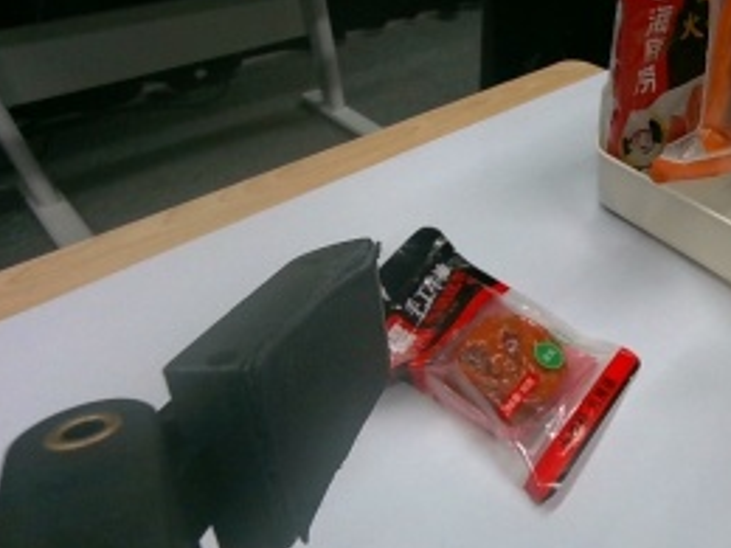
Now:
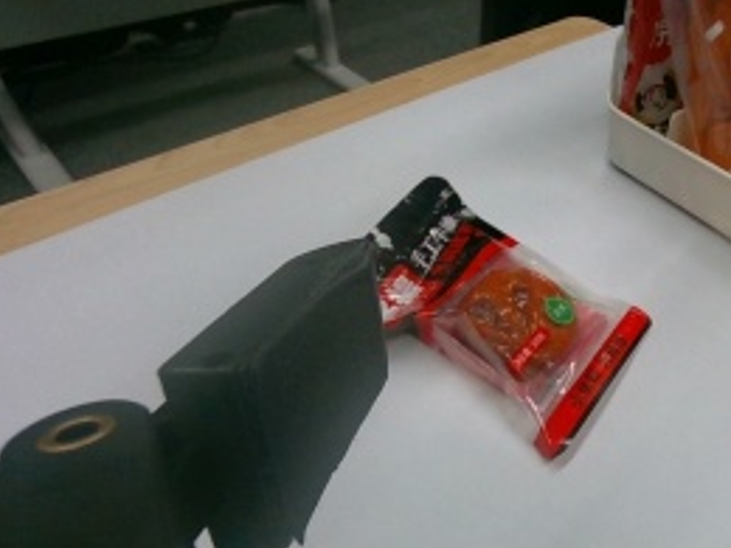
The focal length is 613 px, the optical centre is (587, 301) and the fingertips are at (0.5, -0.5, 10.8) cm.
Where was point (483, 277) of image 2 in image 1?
[475, 324]
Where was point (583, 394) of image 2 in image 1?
[573, 437]
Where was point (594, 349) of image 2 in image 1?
[584, 392]
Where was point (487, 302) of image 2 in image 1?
[479, 348]
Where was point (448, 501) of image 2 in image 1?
[441, 547]
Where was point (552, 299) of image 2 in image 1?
[542, 344]
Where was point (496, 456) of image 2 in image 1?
[487, 502]
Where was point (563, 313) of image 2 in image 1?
[552, 358]
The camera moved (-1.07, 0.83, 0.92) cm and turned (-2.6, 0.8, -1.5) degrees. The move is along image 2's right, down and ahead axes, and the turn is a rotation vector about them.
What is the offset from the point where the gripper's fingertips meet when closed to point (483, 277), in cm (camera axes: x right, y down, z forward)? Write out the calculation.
In image 1: (475, 324)
Lens distortion: small
Corrected for the turn = (475, 324) rotated by (2.6, -0.8, 1.5) degrees = (466, 293)
Disparity in x = 466 - 483 = -17 px
Pixels from centre = 466 - 587 = -121 px
Depth = (focal length * move right - pixels from centre * move ahead) / disparity = (613 * (-1.07) - (-121) * 0.92) / (-17) = (-655.91 - (-111.32)) / (-17) = -544.59 / (-17) = 32.0 cm
Right of the camera = (x - centre x) * depth / focal length = (483 - 587) * 32.0 / 613 = -5.4 cm
Down from the camera = (y - centre y) * depth / focal length = (277 - 301) * 32.0 / 613 = -1.3 cm
Offset = (right, down, depth) - fingertips = (-5.4, -1.3, 32.0) - (0.5, -0.5, 10.8) = (-5.9, -0.8, 21.2) cm
Between the fingers? no
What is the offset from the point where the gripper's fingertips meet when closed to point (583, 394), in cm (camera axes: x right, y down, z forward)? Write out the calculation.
In image 1: (573, 437)
Lens distortion: small
Corrected for the turn = (573, 437) rotated by (2.6, -0.8, 1.5) degrees = (561, 408)
Disparity in x = 561 - 583 = -22 px
Pixels from centre = 561 - 587 = -26 px
Depth = (focal length * move right - pixels from centre * move ahead) / disparity = (613 * (-1.07) - (-26) * 0.92) / (-22) = (-655.91 - (-23.92)) / (-22) = -631.99 / (-22) = 28.7 cm
Right of the camera = (x - centre x) * depth / focal length = (583 - 587) * 28.7 / 613 = -0.2 cm
Down from the camera = (y - centre y) * depth / focal length = (394 - 301) * 28.7 / 613 = 4.4 cm
Offset = (right, down, depth) - fingertips = (-0.2, 4.4, 28.7) - (0.5, -0.5, 10.8) = (-0.7, 4.9, 17.9) cm
Between the fingers? no
